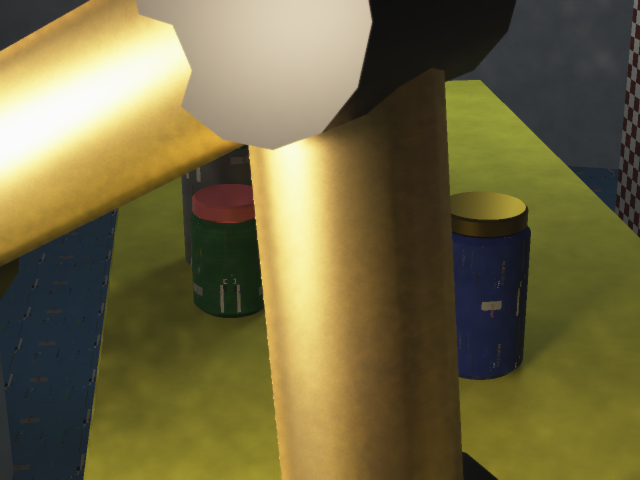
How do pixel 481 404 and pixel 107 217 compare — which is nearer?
pixel 481 404

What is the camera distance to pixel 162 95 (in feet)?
1.455

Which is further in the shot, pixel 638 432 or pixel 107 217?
pixel 107 217

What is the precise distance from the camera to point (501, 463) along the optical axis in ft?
2.720

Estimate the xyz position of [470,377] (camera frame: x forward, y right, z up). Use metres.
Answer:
(0.940, 0.118, -0.108)

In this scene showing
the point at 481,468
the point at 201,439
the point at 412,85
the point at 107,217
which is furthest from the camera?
the point at 107,217

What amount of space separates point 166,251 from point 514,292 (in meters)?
0.416

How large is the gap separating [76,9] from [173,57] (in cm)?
5.5

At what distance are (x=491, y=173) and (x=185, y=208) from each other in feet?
1.468

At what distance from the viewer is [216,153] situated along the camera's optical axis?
1.557ft

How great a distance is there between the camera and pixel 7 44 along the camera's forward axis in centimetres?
388.4

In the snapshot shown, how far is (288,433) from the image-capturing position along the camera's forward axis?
19.45 inches

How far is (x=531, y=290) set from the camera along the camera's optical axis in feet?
3.629

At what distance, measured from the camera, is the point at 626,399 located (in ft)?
2.995

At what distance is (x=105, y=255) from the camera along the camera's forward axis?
295.1cm

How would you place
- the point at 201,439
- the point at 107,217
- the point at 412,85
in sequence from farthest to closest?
the point at 107,217
the point at 201,439
the point at 412,85

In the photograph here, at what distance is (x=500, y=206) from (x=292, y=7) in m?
0.541

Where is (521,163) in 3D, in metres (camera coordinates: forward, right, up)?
(1.467, 0.247, 0.094)

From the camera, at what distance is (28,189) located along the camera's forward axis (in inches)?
18.47

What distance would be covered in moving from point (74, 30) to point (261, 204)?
0.097m

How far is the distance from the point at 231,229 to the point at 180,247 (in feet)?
0.674

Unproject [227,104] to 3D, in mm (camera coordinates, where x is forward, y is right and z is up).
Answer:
(432, -33, 49)
